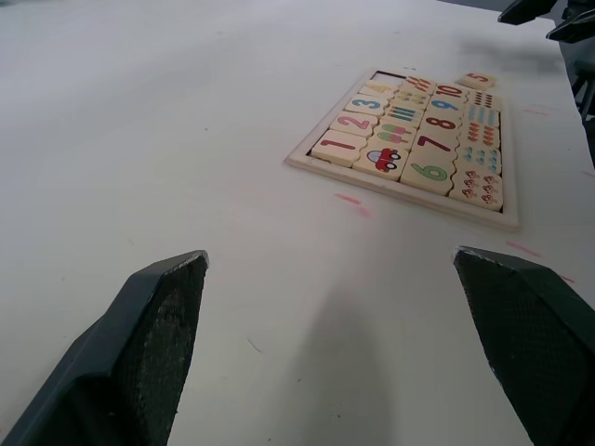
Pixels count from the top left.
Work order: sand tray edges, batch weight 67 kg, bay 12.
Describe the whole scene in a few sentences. A wooden tray filled with number and picture tiles lies on a pale tabletop, with one tile sitting outside it near the far edge. Two dark gripper fingers reach in from the bottom corners, and another dark object is partly visible at the top right. There are a few reddish marks on the table.
Work out how far the spot at pixel <134, 238> is from the camera's viewpoint. Reply in plain English. The camera is 15.8 cm from the spot at pixel <134, 238>.
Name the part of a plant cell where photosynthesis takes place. The chloroplast
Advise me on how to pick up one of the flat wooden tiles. Grip the tile gently by its opposite edges and lift it straight up so its neighbours stay in place.
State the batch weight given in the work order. The batch weight is 67 kg.
Need the closer of the puzzle board seen at <409, 186> and the spot at pixel <349, 389> to the camera. Reply in plain English. That's the spot at pixel <349, 389>.
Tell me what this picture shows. It shows a wooden number puzzle on a pale table, seen from between two dark gripper fingers.
